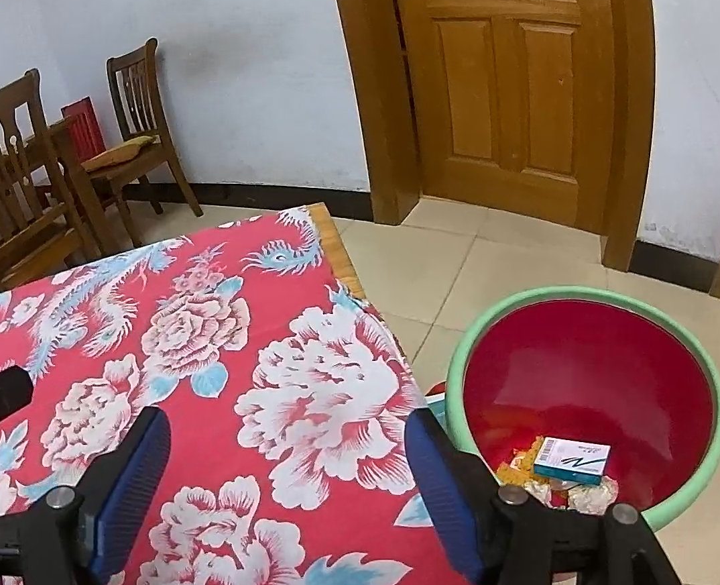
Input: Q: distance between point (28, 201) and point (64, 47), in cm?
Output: 171.8 cm
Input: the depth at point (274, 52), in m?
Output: 1.339 m
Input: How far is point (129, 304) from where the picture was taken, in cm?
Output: 41.0 cm
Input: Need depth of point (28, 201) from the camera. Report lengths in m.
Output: 0.891 m
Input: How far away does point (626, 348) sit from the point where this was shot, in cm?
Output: 35.8 cm
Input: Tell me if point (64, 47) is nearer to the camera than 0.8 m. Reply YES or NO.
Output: NO
